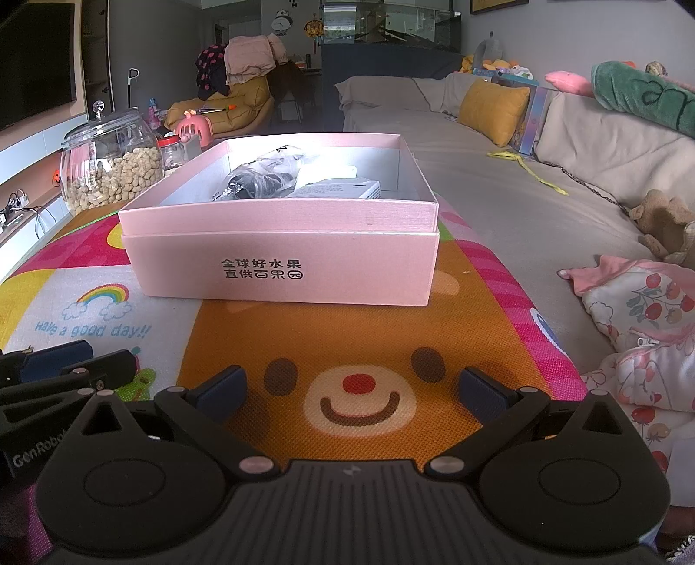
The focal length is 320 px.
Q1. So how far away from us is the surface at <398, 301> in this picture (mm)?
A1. 196 mm

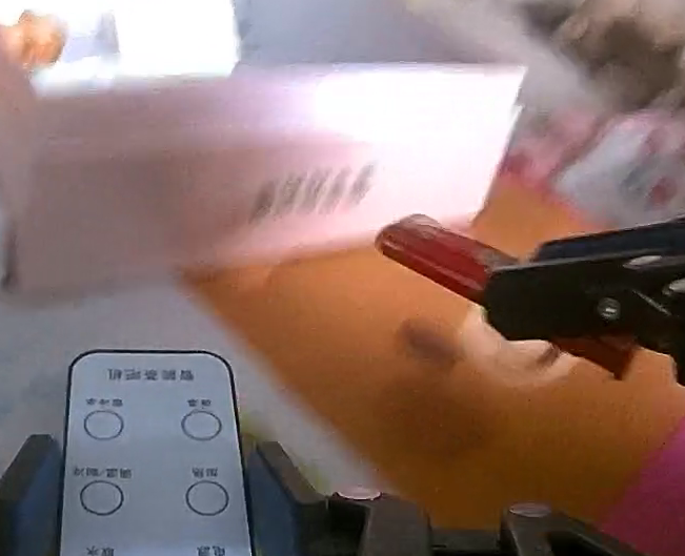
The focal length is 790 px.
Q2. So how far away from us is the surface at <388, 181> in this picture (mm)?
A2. 296 mm

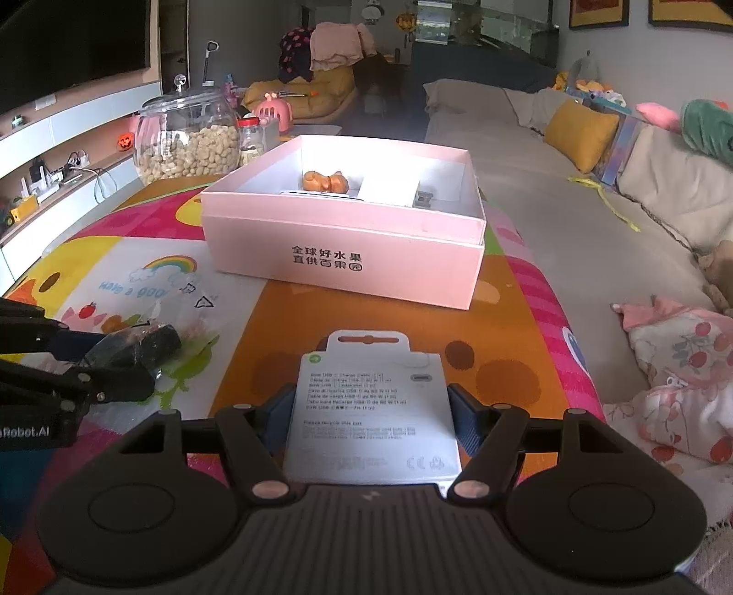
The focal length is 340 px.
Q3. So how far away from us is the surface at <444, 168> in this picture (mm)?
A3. 366 mm

